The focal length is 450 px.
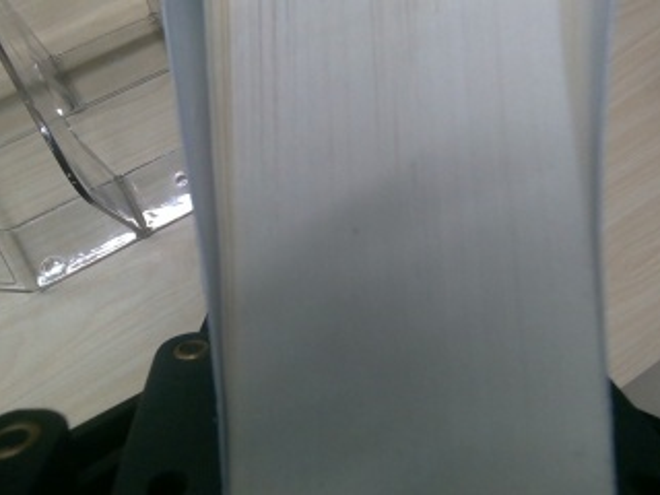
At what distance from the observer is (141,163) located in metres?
0.304

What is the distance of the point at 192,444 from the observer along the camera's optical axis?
0.206 feet

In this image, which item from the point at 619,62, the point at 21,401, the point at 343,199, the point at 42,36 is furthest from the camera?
the point at 619,62

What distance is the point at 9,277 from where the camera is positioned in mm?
278

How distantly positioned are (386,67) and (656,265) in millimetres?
409

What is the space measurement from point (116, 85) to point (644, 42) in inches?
17.11

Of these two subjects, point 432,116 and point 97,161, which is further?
point 97,161

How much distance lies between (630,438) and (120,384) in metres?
0.291

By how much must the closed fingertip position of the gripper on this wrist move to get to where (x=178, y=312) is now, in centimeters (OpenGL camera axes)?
(-10.6, -3.7, -18.4)

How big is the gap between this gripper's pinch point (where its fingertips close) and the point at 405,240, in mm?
55

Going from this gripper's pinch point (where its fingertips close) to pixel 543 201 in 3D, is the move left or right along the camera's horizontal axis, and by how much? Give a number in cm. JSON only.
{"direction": "right", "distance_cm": 2.6}

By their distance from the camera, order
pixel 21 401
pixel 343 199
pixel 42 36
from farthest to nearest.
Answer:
pixel 42 36 > pixel 21 401 > pixel 343 199

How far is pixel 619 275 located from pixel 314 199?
15.26 inches

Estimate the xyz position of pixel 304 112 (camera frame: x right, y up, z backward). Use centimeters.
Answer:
(-0.4, 1.8, -6.0)

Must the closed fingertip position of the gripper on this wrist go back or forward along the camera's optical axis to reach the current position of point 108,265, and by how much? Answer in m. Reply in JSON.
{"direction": "forward", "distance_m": 0.178}

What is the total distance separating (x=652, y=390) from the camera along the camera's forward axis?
447 mm

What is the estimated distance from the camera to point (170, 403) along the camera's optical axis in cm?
7.1

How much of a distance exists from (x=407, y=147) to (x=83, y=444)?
2.68 inches

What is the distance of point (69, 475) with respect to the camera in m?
0.064

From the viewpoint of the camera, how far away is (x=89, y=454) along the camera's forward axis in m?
0.070

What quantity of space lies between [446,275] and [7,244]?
316 millimetres

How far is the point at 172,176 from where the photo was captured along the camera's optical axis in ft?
1.004

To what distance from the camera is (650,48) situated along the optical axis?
39.9 cm

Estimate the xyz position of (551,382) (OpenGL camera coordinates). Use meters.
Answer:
(0.029, -0.018, -0.060)

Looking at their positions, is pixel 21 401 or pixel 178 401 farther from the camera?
pixel 21 401

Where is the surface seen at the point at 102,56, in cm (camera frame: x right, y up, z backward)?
(-16.2, 13.5, -30.7)

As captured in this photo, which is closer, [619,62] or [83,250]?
[83,250]
